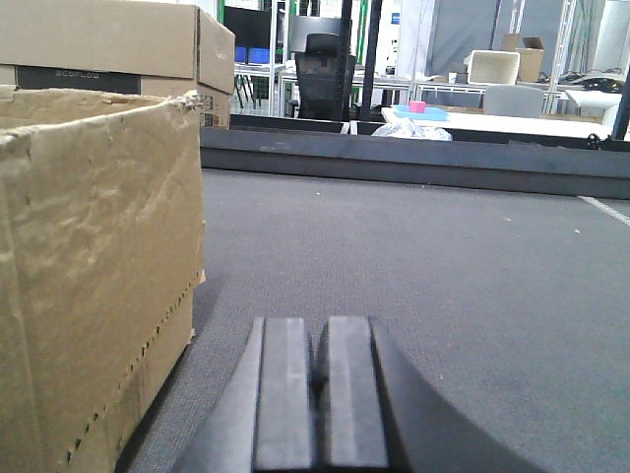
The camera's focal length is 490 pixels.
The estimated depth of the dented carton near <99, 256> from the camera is 18 centimeters.
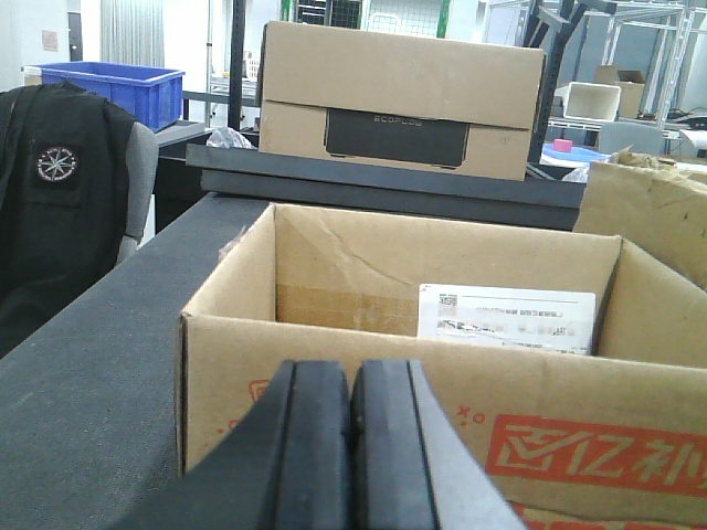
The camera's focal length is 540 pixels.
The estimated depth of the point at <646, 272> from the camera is 23 centimeters.
